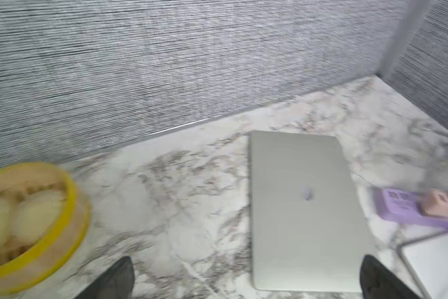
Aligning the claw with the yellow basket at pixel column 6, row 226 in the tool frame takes 31.1 cm to the left and 14.3 cm down.
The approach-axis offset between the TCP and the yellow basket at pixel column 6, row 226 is 15.5 cm.
